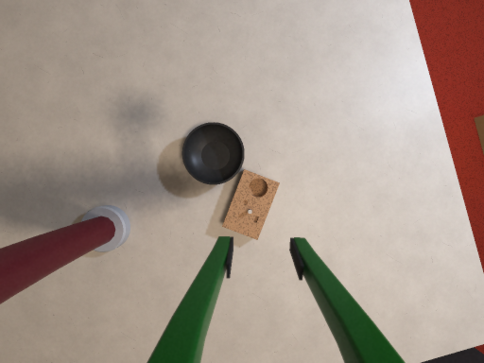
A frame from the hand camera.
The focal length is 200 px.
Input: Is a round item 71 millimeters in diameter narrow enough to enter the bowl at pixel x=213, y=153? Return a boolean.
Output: True
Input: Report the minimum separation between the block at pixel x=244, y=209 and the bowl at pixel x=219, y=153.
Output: 7 millimeters.
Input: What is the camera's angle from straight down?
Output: 1°.
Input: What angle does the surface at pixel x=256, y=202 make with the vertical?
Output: 89°.
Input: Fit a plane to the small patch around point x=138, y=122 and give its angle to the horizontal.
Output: 0°.
